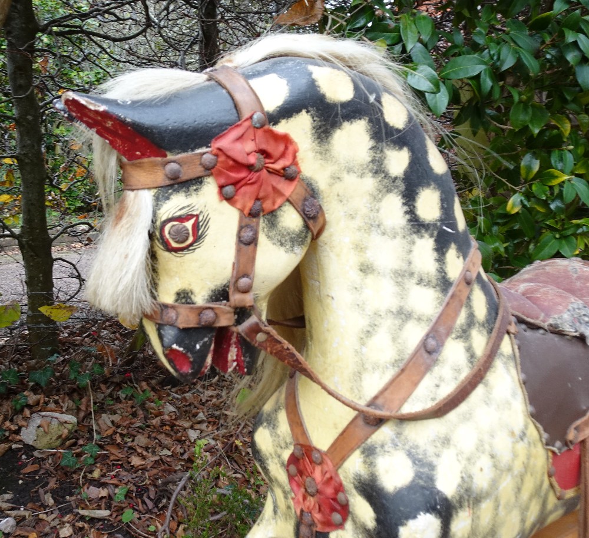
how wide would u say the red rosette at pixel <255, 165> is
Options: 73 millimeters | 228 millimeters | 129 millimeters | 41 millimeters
73 millimeters
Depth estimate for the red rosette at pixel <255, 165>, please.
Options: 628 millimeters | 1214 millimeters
628 millimeters
